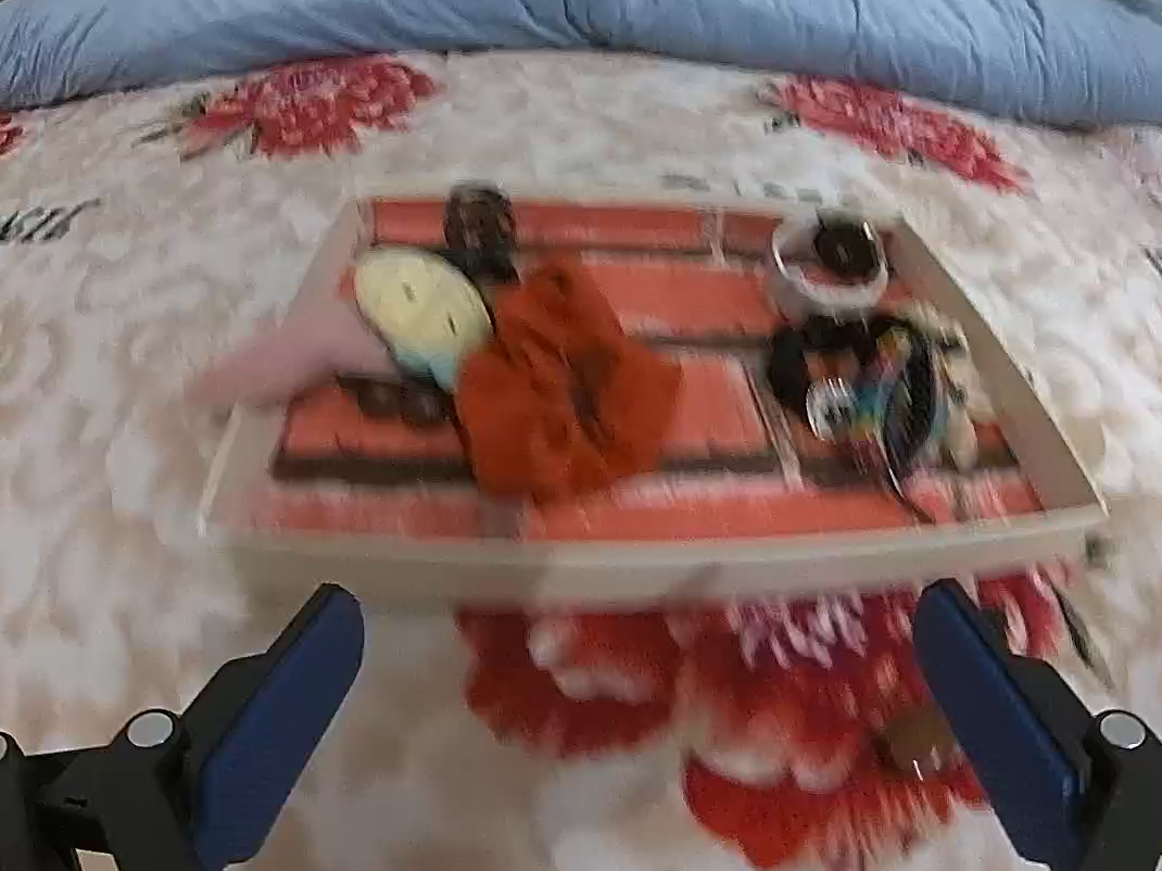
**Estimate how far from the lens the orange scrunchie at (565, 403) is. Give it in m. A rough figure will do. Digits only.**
0.23

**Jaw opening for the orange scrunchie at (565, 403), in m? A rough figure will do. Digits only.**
0.07

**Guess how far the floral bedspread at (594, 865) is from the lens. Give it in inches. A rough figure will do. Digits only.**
6

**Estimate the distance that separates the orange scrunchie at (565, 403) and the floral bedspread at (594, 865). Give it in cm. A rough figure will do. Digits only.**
15

